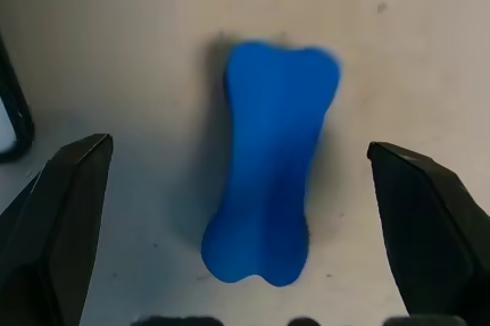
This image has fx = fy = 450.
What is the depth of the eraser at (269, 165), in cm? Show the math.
Actual span ≈ 6.7 cm
Opposite edges: (254, 275), (286, 48)
Apparent span = √((286 - 254)² + (275 - 48)²) = 229 px
Depth = focal length · actual span / apparent span = 450 · 6.7 / 229 = 13.2 cm
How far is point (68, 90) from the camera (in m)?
0.146
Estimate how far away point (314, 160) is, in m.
0.139
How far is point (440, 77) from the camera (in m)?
0.136
